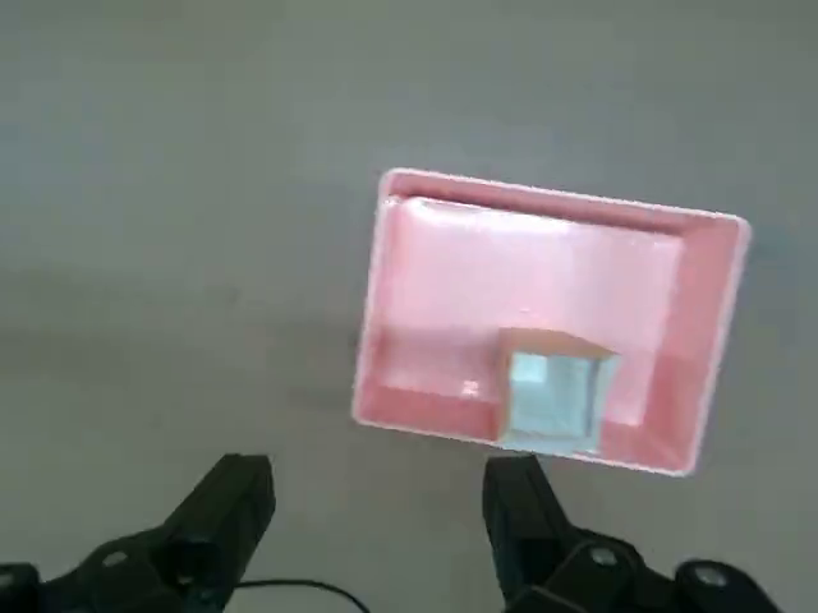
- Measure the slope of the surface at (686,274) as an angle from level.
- 86°
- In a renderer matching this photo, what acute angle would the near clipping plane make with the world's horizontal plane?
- 8°
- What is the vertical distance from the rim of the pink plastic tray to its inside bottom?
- 9.8 centimetres
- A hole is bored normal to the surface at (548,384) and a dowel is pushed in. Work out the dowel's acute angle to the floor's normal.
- 13°
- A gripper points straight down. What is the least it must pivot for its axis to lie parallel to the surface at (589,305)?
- 90°
